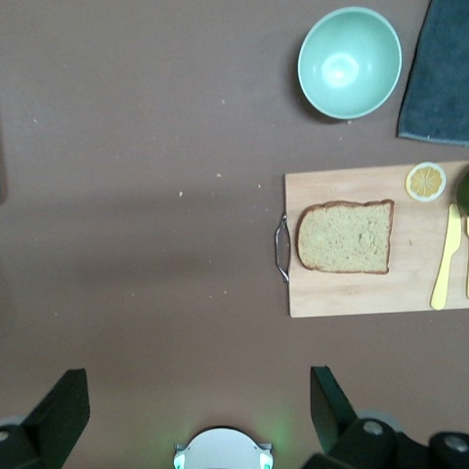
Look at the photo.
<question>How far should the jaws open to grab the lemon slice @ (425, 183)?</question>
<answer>59 mm</answer>
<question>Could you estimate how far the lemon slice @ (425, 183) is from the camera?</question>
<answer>558 mm</answer>
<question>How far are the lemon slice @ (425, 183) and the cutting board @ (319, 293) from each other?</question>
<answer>231 mm</answer>
